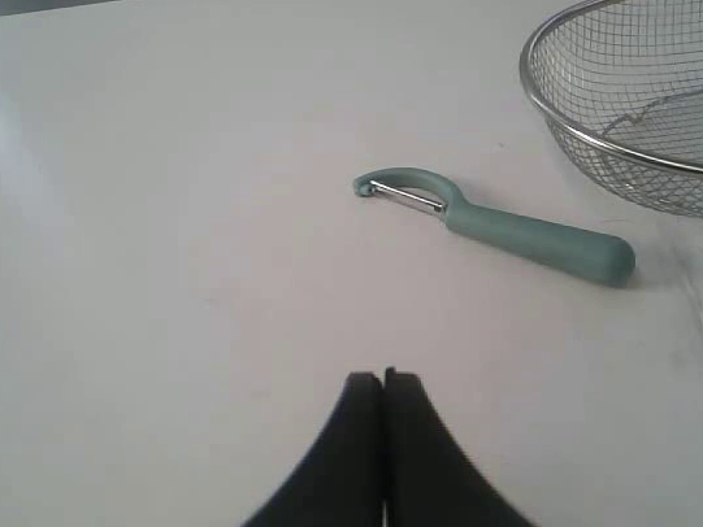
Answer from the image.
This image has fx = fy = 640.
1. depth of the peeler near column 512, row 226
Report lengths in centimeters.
Close to 32.1 cm.
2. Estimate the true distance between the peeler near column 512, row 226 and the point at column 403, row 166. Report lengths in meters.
approx 0.102 m
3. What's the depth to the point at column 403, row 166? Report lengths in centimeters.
40.0 cm.
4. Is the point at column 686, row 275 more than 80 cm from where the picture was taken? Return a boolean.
false
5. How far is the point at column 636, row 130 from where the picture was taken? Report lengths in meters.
Looks like 0.388 m.
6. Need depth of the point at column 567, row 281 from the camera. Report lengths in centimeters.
31.3 cm from the camera.
